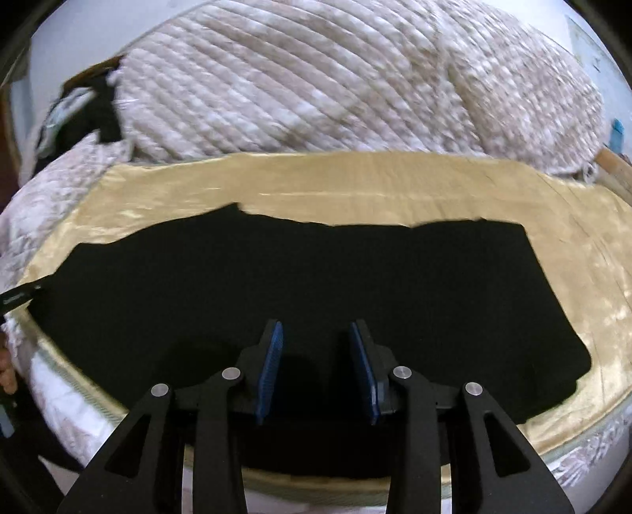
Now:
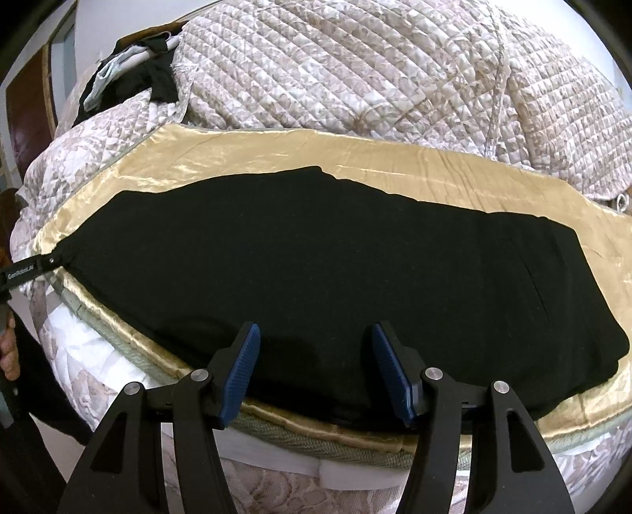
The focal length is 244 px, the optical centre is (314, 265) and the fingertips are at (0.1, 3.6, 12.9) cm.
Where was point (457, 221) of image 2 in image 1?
[377, 240]
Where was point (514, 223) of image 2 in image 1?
[444, 233]
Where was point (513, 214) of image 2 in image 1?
[444, 222]
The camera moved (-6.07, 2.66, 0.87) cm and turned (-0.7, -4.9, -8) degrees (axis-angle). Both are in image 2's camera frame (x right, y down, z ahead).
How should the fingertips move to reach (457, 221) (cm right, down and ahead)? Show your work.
Same point in image 1: (377, 240)
Lens distortion: too large to triangulate
Depth ≈ 18.1 cm
Right of the camera ≈ 12.3 cm
Down from the camera ≈ -3.8 cm
Offset = (right, down, depth) - fingertips = (12.3, -3.8, 18.1) - (0.1, 3.6, 12.9) = (12.2, -7.4, 5.2) cm
Between the fingers? no
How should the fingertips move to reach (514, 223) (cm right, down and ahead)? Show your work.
Same point in image 1: (444, 233)
Lens distortion: too large to triangulate
Depth ≈ 16.2 cm
Right of the camera ≈ 18.1 cm
Down from the camera ≈ -3.8 cm
Offset = (right, down, depth) - fingertips = (18.1, -3.8, 16.2) - (0.1, 3.6, 12.9) = (18.0, -7.4, 3.3) cm
Between the fingers? no
